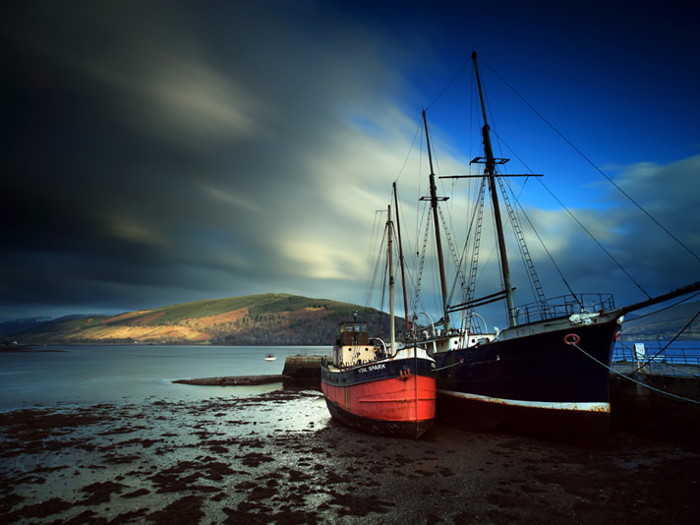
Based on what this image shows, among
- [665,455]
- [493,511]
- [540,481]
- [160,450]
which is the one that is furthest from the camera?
[160,450]

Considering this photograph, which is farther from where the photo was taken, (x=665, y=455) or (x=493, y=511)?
(x=665, y=455)

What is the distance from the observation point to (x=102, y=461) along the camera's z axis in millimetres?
15452

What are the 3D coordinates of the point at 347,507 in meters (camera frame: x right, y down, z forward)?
(-0.06, 6.94, 10.12)

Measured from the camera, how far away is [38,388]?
45.7 meters

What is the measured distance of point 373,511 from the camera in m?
9.76

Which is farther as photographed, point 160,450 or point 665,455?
point 160,450

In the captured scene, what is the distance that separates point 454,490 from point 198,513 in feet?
24.7

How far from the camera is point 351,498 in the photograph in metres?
10.7

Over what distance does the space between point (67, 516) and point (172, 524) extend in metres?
3.26

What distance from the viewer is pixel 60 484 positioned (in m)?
12.6

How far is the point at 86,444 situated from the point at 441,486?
58.4 ft

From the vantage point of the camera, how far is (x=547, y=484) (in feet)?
37.2

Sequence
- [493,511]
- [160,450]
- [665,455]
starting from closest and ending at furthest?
[493,511] → [665,455] → [160,450]

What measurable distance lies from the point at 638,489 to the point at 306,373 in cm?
4728

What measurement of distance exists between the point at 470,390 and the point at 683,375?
1081 cm

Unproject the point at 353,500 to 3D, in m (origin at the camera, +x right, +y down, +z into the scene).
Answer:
(0.11, 7.05, 10.58)

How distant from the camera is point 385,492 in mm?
11192

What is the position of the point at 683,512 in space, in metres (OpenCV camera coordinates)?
(8.48, 6.38, 9.04)

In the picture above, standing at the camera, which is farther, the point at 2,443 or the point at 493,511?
the point at 2,443

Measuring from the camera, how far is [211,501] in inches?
420

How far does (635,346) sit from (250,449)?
885 inches

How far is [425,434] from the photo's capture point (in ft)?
59.7
